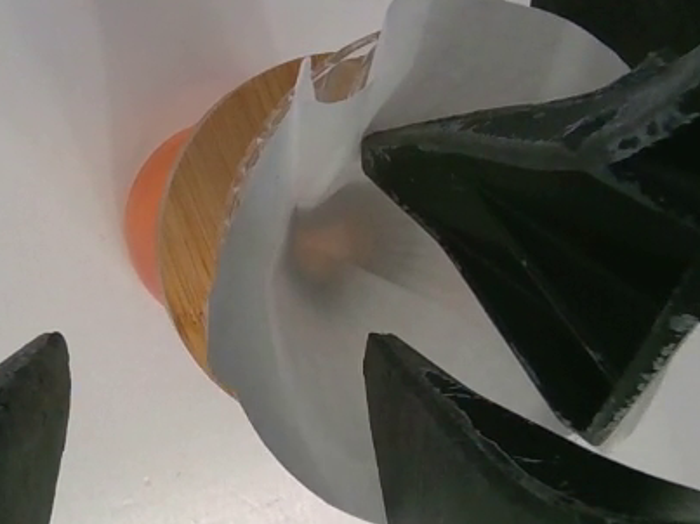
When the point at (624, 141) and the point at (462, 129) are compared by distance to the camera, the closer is the point at (624, 141).
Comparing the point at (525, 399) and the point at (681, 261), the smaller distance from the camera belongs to the point at (681, 261).
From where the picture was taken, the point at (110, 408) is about 318 mm away.
